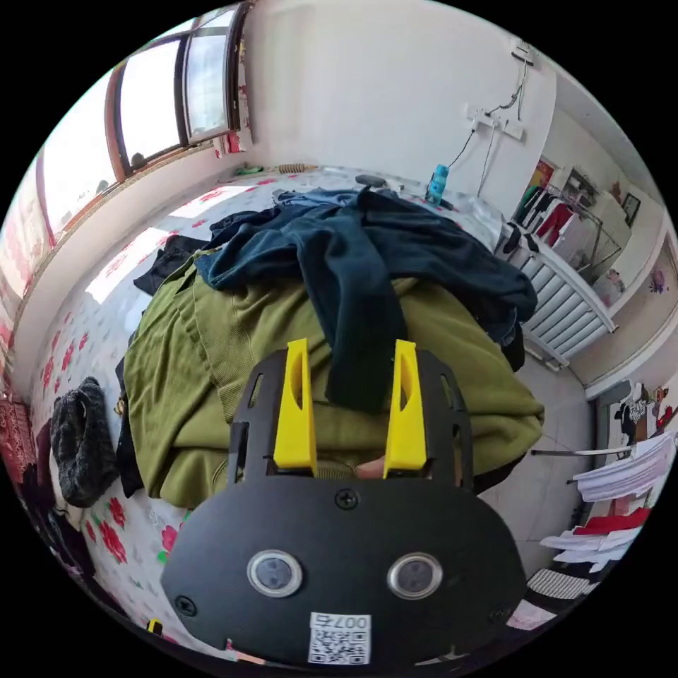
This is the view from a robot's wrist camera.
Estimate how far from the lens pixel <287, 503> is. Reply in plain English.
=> Its depth is about 0.042 meters.
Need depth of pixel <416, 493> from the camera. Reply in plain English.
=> I'd estimate 0.043 meters.
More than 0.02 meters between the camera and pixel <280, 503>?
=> yes
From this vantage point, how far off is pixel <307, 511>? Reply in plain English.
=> That's 0.041 meters.
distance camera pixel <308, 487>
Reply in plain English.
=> The camera is 0.046 meters from pixel <308, 487>.
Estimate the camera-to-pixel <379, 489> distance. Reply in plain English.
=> The depth is 0.045 meters.
